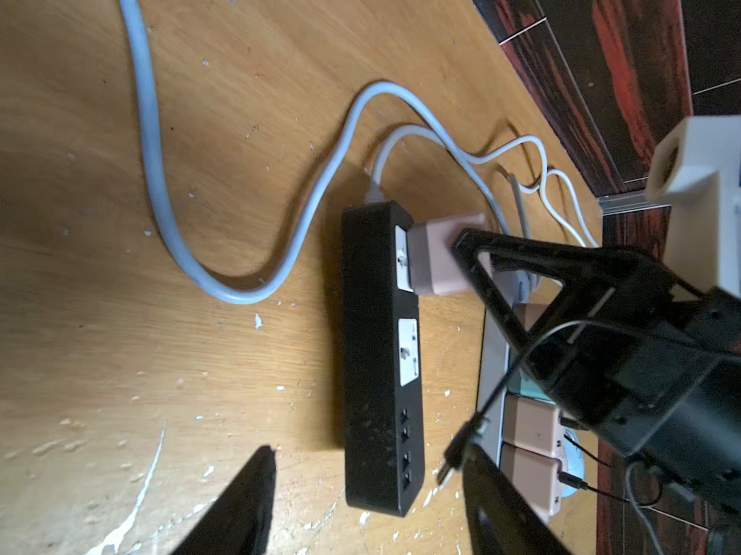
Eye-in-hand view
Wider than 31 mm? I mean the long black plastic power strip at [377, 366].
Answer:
Yes
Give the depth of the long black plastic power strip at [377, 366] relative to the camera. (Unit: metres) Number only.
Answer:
0.171
